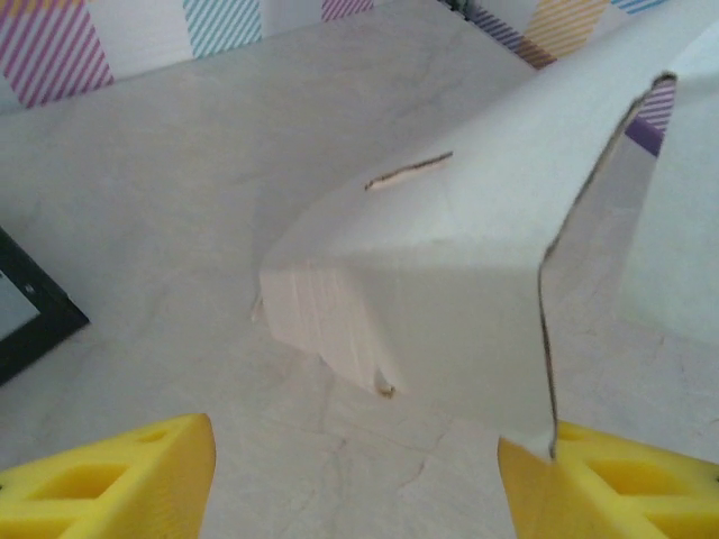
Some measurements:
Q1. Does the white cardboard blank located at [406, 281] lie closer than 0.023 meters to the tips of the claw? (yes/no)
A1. no

